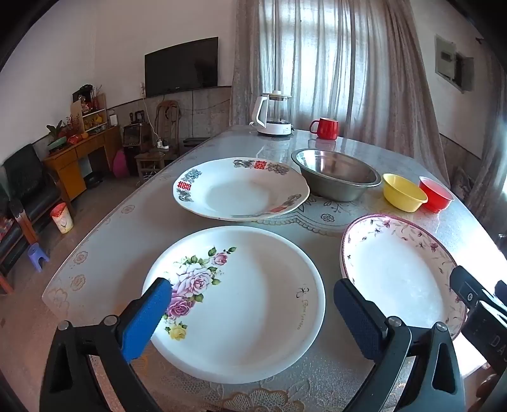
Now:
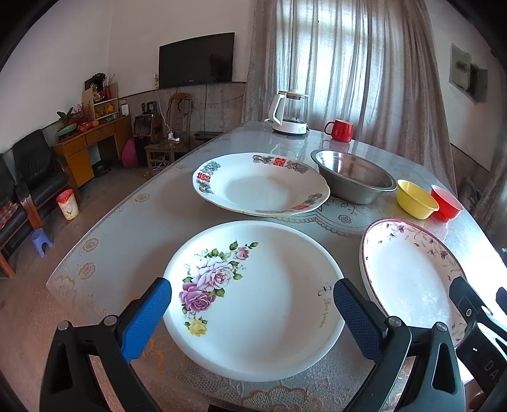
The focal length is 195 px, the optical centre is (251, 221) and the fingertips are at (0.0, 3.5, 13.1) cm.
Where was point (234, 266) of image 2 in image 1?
[212, 272]
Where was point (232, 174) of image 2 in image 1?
[212, 180]
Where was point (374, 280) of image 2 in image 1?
[356, 279]
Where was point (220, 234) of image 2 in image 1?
[198, 241]
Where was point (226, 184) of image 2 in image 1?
[206, 191]
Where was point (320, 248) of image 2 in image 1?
[297, 250]
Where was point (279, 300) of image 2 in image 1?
[256, 304]
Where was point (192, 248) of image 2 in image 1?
[172, 256]
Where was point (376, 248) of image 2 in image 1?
[359, 245]
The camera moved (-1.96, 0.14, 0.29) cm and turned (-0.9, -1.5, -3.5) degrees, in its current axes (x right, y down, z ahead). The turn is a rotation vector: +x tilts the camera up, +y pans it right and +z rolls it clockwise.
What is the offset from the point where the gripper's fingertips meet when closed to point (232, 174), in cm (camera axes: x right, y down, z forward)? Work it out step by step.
Same point in image 1: (212, 180)
Lens distortion: small
Corrected for the turn = (212, 180) rotated by (0.9, 1.5, 3.5) degrees = (220, 175)
Parallax in x = 220 - 232 = -12 px
Pixels from centre = 220 - 251 = -31 px
Depth = (focal length · move right - pixels from centre · move ahead) / parallax = (195 · (-1.96) - (-31) · 0.29) / (-12) = (-382.2 - (-8.99)) / (-12) = -373.21 / (-12) = 31.1 cm
Right of the camera ≈ -3.2 cm
Down from the camera ≈ -7.7 cm
Offset = (right, down, depth) - fingertips = (-3.2, -7.7, 31.1) - (0.0, 3.5, 13.1) = (-3.2, -11.2, 18.0) cm
If I closed now, would that point be between the fingertips? no
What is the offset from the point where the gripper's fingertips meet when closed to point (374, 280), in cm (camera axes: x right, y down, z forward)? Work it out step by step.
Same point in image 1: (356, 279)
Lens distortion: too large to triangulate
Depth ≈ 17.3 cm
Right of the camera ≈ 13.2 cm
Down from the camera ≈ 6.4 cm
Offset = (right, down, depth) - fingertips = (13.2, 6.4, 17.3) - (0.0, 3.5, 13.1) = (13.2, 2.9, 4.2) cm
If I closed now, would that point be between the fingertips? no
